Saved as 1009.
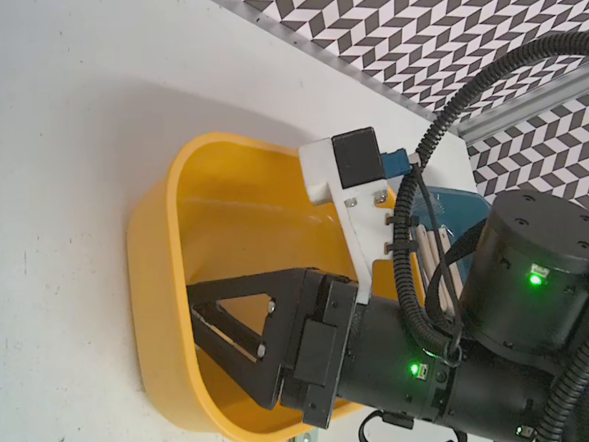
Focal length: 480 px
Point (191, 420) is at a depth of 261 mm.
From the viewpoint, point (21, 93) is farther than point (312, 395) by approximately 39 mm.
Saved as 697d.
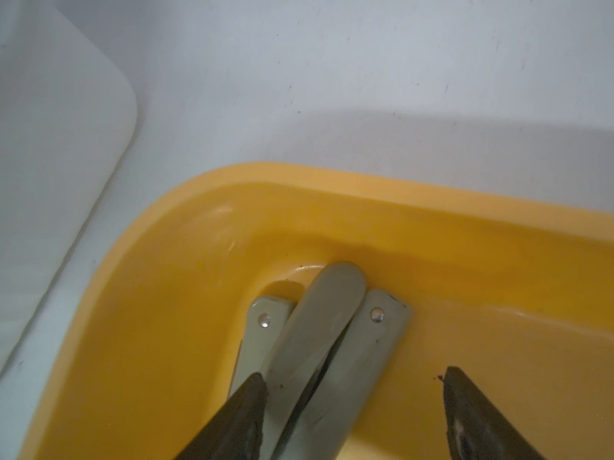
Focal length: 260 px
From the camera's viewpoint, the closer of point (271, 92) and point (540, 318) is point (540, 318).
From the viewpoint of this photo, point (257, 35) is 177 mm away.
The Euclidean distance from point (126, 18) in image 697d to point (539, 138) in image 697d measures 295 mm.
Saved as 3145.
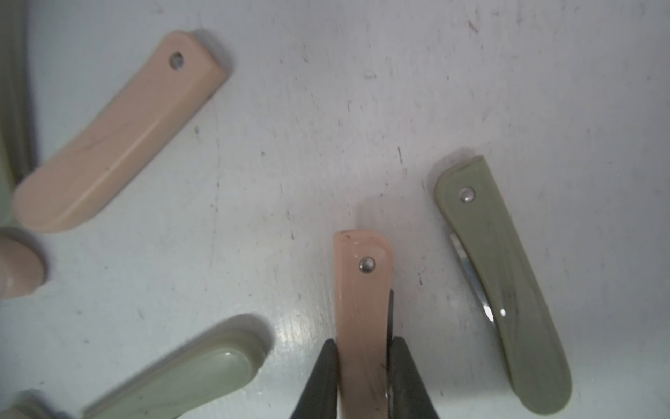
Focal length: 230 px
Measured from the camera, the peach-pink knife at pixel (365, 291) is 83 mm away.
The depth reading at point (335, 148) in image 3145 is 92 mm.
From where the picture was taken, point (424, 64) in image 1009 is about 637 mm away.
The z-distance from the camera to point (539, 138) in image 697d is 114 mm.
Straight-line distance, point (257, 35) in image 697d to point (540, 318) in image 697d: 215 mm.
